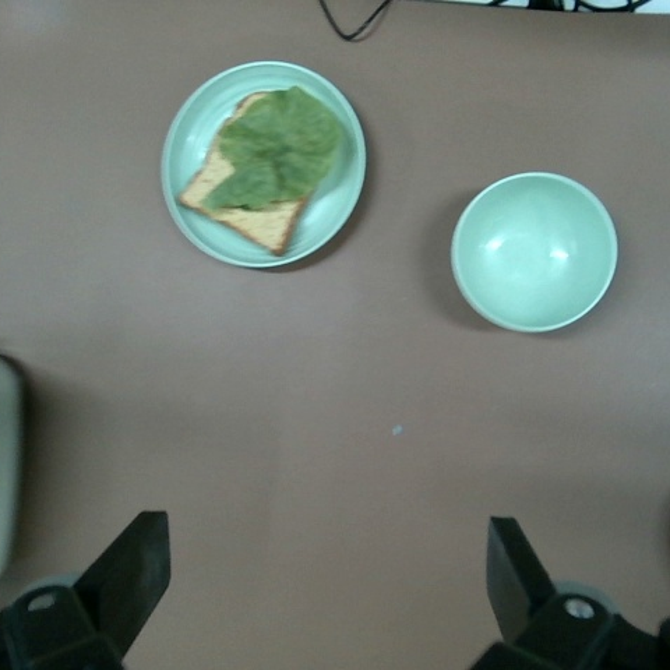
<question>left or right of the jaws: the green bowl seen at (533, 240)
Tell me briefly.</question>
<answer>For the green bowl, it's right.</answer>
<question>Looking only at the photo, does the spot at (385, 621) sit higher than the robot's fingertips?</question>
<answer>No.</answer>
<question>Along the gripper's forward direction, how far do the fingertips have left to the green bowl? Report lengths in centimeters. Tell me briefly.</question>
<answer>Around 34.4 cm forward.</answer>
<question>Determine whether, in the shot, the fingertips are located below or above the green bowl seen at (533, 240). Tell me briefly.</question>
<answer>The fingertips appear below the green bowl seen at (533, 240) in the shot.</answer>
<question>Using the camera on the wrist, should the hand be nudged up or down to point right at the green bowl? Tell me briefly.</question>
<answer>Up, as the camera sees it.</answer>
